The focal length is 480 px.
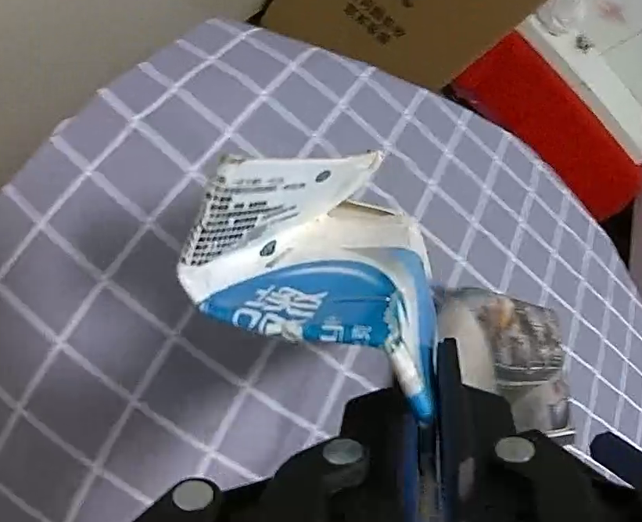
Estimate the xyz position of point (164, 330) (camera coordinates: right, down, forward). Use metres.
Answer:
(-0.067, 0.029, 0.196)

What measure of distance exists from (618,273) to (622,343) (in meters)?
0.067

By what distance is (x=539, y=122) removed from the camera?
1.290 meters

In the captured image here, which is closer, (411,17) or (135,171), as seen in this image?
(135,171)

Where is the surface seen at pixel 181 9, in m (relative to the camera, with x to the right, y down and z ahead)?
(-0.255, -0.413, 0.715)

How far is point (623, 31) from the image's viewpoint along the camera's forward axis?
1.226m

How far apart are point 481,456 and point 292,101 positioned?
22.9cm

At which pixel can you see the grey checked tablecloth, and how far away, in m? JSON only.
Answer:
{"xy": [66, 337], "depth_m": 0.176}

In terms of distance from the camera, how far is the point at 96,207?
7.76 inches

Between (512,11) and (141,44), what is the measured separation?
683 millimetres

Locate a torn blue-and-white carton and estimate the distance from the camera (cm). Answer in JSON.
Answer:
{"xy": [299, 259], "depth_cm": 10.5}

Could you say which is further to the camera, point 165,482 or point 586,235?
point 586,235

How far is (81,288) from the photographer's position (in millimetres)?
185

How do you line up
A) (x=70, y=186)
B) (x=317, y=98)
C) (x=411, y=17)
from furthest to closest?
1. (x=411, y=17)
2. (x=317, y=98)
3. (x=70, y=186)

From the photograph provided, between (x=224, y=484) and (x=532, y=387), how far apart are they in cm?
16.4

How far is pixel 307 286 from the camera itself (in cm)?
9.9

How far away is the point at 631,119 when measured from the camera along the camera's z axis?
1275 mm

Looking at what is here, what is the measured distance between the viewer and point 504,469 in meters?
0.069

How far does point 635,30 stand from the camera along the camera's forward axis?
1.199m
